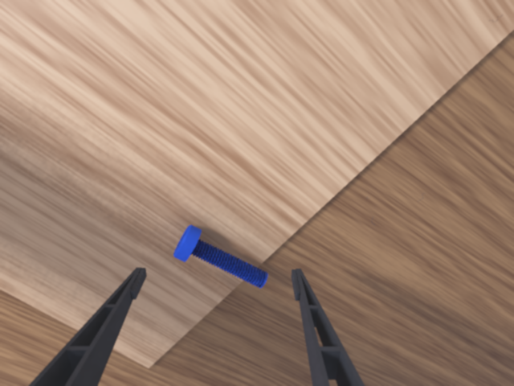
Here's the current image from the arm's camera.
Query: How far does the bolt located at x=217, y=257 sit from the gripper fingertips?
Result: approximately 20 millimeters
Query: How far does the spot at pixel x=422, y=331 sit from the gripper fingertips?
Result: approximately 153 millimeters
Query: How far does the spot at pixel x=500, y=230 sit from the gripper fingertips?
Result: approximately 159 millimeters
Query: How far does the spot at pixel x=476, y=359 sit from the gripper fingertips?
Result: approximately 202 millimeters
